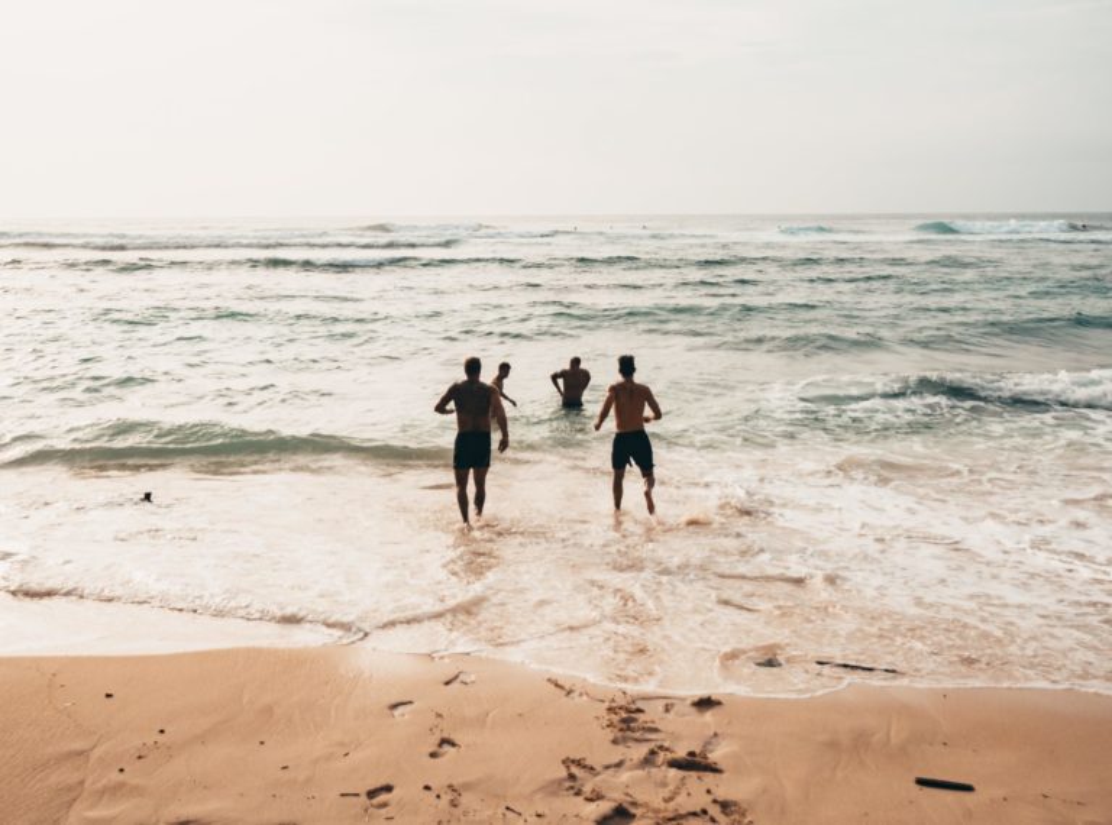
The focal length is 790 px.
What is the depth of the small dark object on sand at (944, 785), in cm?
364.1
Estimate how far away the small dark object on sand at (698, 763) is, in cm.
373.2
